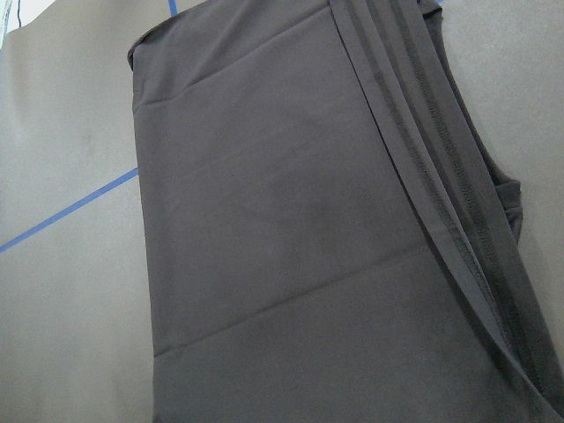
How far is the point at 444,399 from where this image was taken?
28.7 cm

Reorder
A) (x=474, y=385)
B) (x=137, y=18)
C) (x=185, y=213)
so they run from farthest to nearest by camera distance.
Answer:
(x=137, y=18), (x=185, y=213), (x=474, y=385)

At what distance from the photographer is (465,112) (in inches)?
12.88

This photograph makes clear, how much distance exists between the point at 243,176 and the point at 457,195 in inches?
8.01

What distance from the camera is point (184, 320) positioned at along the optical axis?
1.342 feet

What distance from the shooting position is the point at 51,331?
0.505m

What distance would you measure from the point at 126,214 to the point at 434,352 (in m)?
0.367

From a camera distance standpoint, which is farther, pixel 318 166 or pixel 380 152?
pixel 318 166

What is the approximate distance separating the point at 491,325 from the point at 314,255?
0.478 ft

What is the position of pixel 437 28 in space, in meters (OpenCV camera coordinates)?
(0.134, -0.158, 0.354)

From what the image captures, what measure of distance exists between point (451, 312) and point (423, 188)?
0.318ft

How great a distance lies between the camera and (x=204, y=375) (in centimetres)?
38.3

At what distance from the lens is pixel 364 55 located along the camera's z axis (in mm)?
379

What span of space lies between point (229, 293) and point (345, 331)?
120mm

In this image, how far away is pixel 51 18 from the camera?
0.687 m

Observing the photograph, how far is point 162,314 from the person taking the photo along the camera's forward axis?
0.424m

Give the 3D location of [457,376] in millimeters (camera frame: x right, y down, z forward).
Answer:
(123, 117, 287)

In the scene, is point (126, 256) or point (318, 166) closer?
point (318, 166)

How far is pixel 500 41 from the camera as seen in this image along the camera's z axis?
32.6 cm

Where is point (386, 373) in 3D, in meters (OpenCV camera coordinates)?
(0.078, 0.124, 0.309)

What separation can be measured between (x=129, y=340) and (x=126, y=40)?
1.318ft

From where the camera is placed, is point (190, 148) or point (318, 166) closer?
point (318, 166)

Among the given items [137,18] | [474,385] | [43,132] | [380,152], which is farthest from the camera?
[43,132]
